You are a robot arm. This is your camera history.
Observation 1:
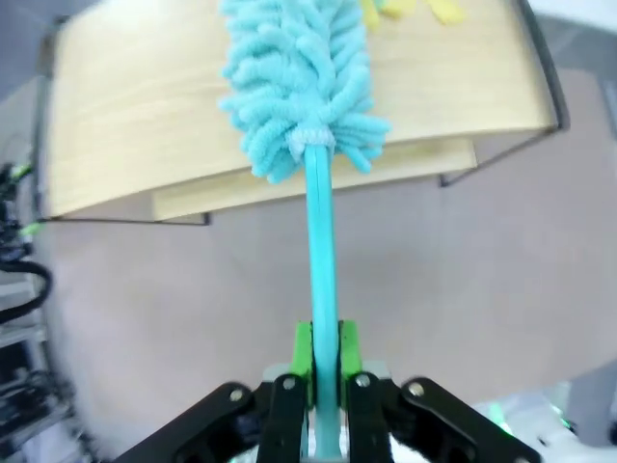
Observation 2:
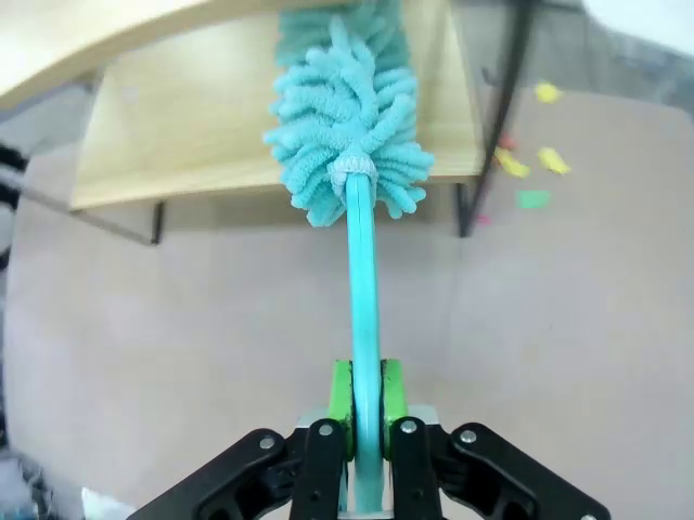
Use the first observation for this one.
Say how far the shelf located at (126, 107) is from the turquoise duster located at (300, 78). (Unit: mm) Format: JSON {"estimate_mm": 168}
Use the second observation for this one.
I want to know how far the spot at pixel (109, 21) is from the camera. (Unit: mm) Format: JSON {"estimate_mm": 127}
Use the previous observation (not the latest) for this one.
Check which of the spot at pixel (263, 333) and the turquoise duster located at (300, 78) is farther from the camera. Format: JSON {"estimate": "spot at pixel (263, 333)"}
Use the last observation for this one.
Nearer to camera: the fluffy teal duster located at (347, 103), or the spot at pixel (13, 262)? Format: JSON {"estimate": "fluffy teal duster located at (347, 103)"}
